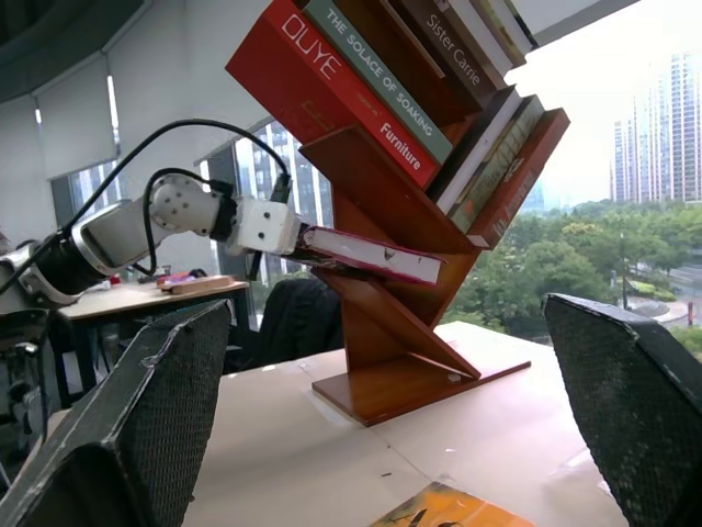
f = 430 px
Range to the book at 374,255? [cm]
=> 44.6 cm
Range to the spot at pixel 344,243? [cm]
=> 43.9 cm
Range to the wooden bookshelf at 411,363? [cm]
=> 64.3 cm
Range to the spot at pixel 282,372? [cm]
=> 71.0 cm
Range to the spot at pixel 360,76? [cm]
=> 44.0 cm
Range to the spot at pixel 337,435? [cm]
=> 48.7 cm
